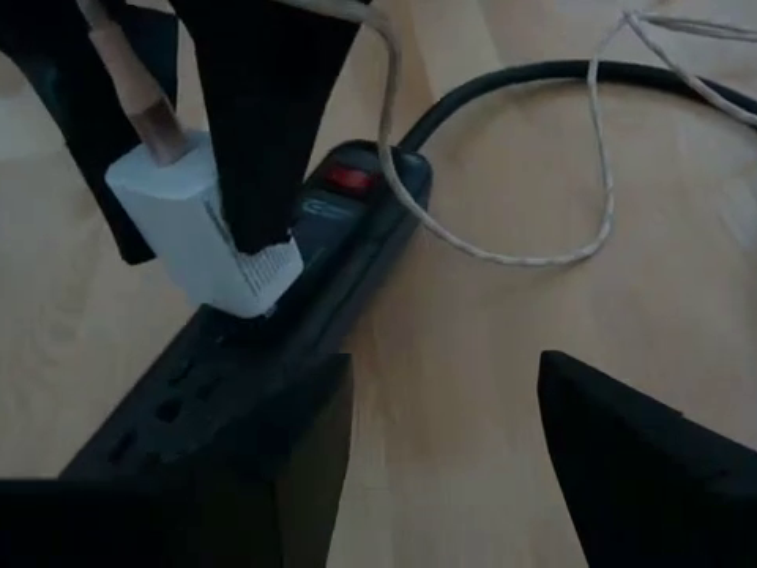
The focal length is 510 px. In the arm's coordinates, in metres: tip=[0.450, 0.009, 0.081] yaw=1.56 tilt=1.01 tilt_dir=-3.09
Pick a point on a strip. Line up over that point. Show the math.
Strip: pixel (265, 363)
Going straight down, the gripper lands at: (447, 477)
Gap right in the picture: about -0.051 m
Gap up in the picture: about 0.020 m
Picture right, in the arm's axes = (cos(yaw), sin(yaw)) = (cos(1.56), sin(1.56)) = (0.011, 1.000)
Picture up, in the arm's axes = (-sin(yaw), cos(yaw)) = (-1.000, 0.011)
Move = gap right * picture right + gap up * picture up = -0.051 * (0.011, 1.000) + 0.020 * (-1.000, 0.011) = (-0.021, -0.051) m
Target = tip + move = (0.450, 0.009) + (-0.021, -0.051) = (0.429, -0.042) m
Length of the move = sqrt((-0.021)^2 + (-0.051)^2) = 0.055 m
Lined up already (within 0.02 m)? 0.055 >= 0.02, so no
